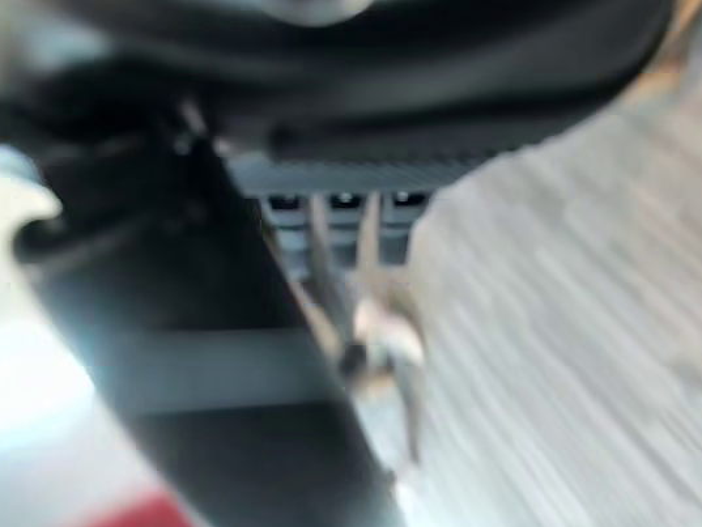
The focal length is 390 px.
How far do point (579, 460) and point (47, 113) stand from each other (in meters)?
1.146

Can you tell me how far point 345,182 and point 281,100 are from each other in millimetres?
30

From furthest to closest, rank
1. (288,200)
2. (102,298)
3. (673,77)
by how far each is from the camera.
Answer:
(673,77)
(288,200)
(102,298)

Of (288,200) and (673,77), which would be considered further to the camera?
(673,77)

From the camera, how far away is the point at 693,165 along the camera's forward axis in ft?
2.036

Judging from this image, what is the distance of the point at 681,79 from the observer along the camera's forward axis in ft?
1.989

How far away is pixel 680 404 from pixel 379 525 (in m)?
0.873

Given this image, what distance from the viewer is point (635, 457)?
79.2cm

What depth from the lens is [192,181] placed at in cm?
6.1

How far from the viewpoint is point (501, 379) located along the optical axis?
112.6cm

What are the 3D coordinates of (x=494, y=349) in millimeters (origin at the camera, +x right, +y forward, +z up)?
(410, 1126, -247)

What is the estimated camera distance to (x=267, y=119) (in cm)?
6.4

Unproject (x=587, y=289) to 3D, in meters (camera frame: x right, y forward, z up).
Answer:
(0.492, 0.830, -0.055)

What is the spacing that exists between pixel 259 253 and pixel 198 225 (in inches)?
0.48

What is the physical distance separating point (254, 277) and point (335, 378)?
29 mm

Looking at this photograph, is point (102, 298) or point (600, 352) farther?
point (600, 352)

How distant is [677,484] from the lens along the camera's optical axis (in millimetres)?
723

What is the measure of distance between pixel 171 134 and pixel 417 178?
1.87 inches

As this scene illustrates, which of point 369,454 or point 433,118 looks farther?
point 369,454

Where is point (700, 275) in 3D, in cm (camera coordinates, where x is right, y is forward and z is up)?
(56.5, 64.6, -1.9)

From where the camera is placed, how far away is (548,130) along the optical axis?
0.073m

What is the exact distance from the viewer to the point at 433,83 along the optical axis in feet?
0.202

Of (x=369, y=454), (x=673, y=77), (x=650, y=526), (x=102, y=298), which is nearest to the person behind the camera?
(x=102, y=298)
